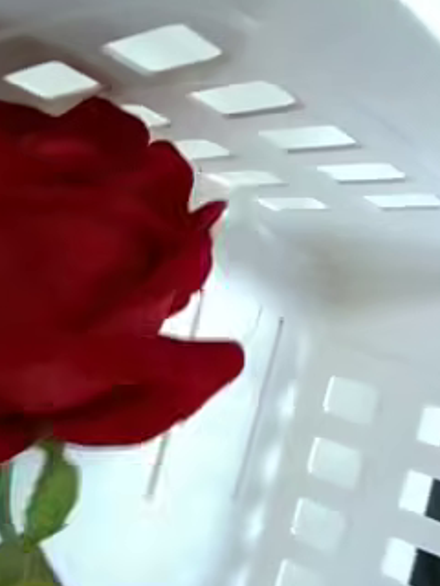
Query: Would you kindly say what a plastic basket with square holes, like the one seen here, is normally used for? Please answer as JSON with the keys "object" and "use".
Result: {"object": "plastic basket", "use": "storing and carrying items"}
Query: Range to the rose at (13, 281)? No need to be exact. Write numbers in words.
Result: Five inches
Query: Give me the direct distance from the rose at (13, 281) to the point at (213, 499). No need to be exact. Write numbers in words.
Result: Seven inches
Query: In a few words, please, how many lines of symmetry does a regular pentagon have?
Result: Five lines of symmetry
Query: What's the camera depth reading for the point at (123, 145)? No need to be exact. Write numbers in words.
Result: Six inches
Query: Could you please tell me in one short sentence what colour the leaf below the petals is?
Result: The leaf is green.
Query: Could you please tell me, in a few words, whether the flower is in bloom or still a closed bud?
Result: In bloom
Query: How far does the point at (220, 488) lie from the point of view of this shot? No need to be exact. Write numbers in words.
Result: Eleven inches
